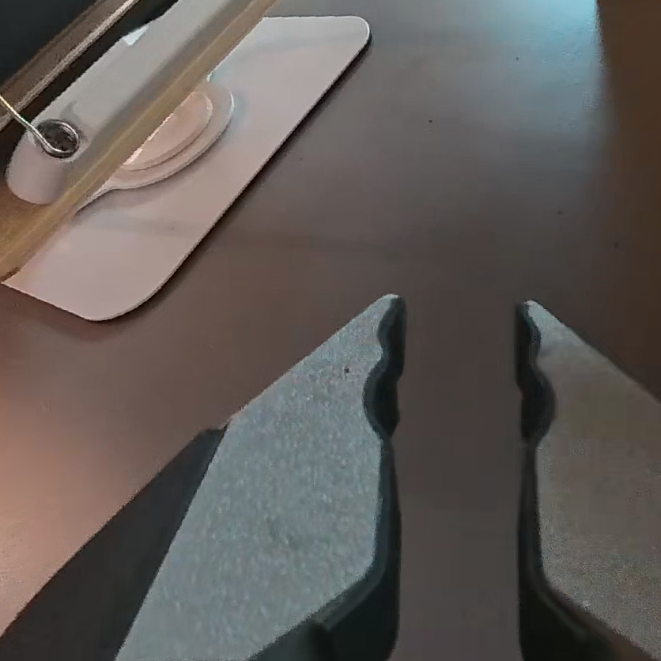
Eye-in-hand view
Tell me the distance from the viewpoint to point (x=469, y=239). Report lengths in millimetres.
~243 millimetres
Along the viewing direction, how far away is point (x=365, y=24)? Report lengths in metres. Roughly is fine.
~0.38 metres
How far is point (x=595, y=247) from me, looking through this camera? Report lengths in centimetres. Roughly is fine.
~21 centimetres
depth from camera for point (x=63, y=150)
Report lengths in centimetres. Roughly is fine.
~22 centimetres
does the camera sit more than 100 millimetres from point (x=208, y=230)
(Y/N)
Y
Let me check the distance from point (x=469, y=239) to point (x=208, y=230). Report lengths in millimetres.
~135 millimetres
